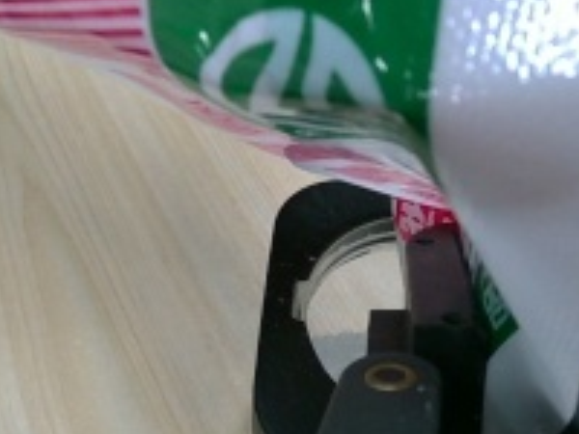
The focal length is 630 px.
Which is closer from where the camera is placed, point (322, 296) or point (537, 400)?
point (537, 400)

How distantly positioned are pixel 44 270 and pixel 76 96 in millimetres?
93

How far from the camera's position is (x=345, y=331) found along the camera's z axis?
0.730 ft

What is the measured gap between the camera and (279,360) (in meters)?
0.121

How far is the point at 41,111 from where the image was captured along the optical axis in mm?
285

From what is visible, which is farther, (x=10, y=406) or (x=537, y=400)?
(x=10, y=406)

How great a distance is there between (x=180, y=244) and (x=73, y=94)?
97mm

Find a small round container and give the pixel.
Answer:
(328,293)

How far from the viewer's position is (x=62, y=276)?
0.230 m

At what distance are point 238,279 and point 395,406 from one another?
169 millimetres

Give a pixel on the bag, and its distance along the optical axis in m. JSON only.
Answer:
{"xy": [473, 180], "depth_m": 0.057}

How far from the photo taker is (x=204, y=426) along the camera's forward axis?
0.647ft

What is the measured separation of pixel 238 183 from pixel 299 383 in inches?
6.29

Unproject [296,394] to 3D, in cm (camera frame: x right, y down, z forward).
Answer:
(0.2, 2.9, 10.4)

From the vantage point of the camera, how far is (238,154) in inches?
10.98

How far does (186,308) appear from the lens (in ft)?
0.739

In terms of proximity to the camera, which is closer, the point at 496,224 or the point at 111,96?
the point at 496,224

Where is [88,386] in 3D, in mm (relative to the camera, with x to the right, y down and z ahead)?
(-60, 52, 204)

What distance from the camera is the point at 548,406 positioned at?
0.066m
